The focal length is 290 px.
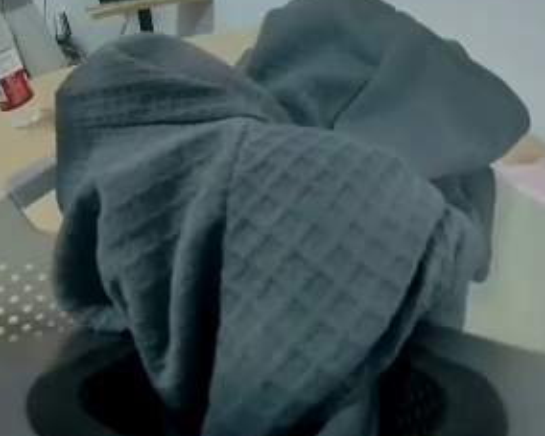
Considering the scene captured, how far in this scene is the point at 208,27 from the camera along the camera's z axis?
1428 millimetres

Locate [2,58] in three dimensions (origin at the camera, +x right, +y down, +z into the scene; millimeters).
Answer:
(-403, -216, 287)

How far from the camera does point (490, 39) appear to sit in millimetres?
430

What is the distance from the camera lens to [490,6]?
0.390 m

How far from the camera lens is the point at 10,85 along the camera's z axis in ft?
1.046

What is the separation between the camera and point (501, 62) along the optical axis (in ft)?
1.433

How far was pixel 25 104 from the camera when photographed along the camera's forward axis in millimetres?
357

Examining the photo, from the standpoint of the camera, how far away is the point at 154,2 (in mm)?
1090

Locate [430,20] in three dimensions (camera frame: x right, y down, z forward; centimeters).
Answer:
(36.4, -42.4, 50.6)

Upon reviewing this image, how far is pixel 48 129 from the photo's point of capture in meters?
0.385
